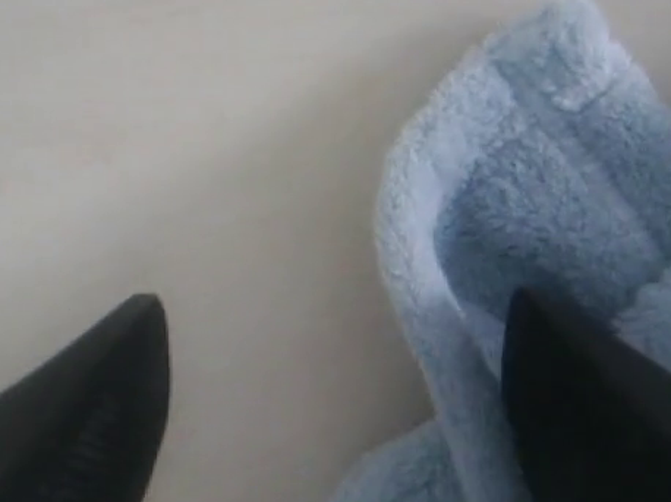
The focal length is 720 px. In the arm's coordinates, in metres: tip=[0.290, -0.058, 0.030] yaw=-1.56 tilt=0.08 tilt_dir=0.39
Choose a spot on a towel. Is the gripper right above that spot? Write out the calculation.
Towel: at (542, 171)
Going straight down, the gripper lands at: (350, 269)
Error right in the picture ~ 0.036 m
Error up in the picture ~ 0.029 m
Picture right, in the arm's axes = (cos(yaw), sin(yaw)) = (cos(-1.56), sin(-1.56)) = (0.011, -1.000)
Picture up, in the arm's axes = (-sin(yaw), cos(yaw)) = (1.000, 0.011)
Move = error right * picture right + error up * picture up = 0.036 * (0.011, -1.000) + 0.029 * (1.000, 0.011) = (0.029, -0.036) m
New position = tip + move = (0.290, -0.058) + (0.029, -0.036) = (0.319, -0.094) m
Length of the move = sqrt(0.029**2 + (-0.036)**2) = 0.046 m
Lined up (within 0.02 m)? 0.046 >= 0.02, so no
